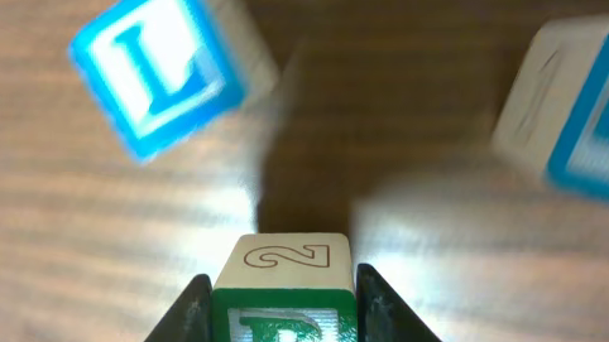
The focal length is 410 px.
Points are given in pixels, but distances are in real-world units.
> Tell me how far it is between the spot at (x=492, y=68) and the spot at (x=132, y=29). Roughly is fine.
About 0.08 meters apart.
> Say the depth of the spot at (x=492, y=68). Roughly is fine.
0.10 meters from the camera.
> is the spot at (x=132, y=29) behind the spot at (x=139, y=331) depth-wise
No
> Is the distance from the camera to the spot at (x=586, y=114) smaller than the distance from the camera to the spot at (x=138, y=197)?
Yes
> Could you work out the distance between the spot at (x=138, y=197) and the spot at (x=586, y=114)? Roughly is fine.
Best guess: 0.12 meters.
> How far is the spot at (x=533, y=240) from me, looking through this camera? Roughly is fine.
About 0.11 meters from the camera.
